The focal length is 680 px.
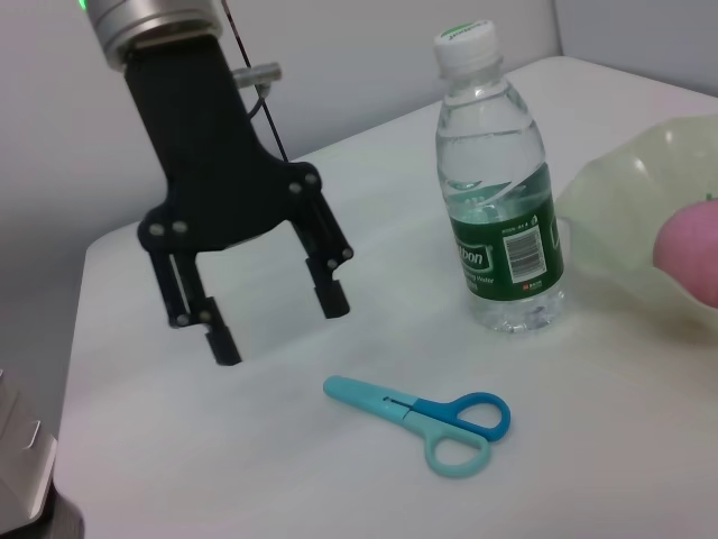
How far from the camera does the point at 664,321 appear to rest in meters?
0.384

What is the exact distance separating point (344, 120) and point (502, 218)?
0.480 meters

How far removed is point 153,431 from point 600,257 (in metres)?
0.294

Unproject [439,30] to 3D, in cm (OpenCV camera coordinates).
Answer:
(8.4, -27.7, 78.8)

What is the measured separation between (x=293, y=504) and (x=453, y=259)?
0.737 feet

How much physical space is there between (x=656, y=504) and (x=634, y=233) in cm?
19.7

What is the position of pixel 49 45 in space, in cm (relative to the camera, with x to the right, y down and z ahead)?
(-30.9, -22.0, 66.9)

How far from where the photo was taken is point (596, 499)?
11.90 inches

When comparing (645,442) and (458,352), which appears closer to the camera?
(645,442)

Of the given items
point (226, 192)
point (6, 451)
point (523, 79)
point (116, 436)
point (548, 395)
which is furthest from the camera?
point (6, 451)

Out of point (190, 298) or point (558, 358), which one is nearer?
point (190, 298)

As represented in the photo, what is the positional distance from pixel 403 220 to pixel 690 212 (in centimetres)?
25.6

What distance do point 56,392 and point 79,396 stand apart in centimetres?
39.1

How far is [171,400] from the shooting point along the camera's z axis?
455 mm

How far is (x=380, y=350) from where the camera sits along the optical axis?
1.428 feet

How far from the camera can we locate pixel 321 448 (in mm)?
376

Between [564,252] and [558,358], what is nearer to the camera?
[558,358]

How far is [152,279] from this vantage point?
62.5 cm

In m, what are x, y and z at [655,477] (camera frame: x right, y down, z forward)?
(0.128, 0.091, 0.303)

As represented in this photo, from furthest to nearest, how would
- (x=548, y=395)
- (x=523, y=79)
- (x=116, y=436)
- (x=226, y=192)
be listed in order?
(x=523, y=79) → (x=116, y=436) → (x=548, y=395) → (x=226, y=192)

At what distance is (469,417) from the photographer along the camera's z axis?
1.190 ft

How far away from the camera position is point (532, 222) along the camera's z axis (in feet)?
1.220

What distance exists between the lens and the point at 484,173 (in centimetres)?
36.1
